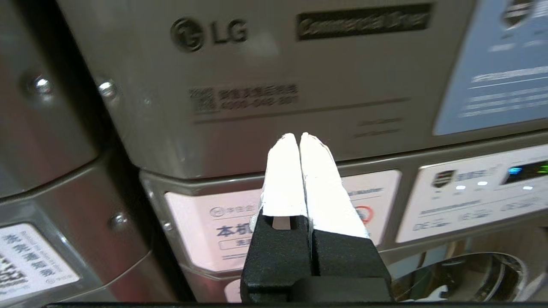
1. Estimate the distance from the camera to the surface at [501, 175]. Use centimeters.
25.5 centimetres
2. Depth reading at the surface at [239, 19]? Use centimeters.
14.3 centimetres
3. depth from camera for the surface at [149, 45]
Use centimeters.
14.6 centimetres
